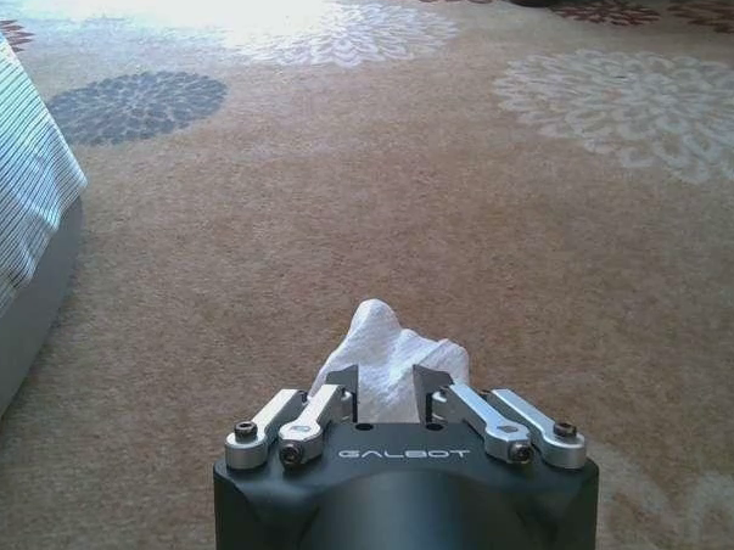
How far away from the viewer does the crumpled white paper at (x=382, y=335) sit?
0.284 metres

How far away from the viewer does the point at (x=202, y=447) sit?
0.252 metres

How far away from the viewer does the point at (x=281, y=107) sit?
0.603 metres

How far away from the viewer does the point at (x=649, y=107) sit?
0.595 metres

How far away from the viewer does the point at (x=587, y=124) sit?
0.558 metres

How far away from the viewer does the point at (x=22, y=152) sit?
0.277 metres

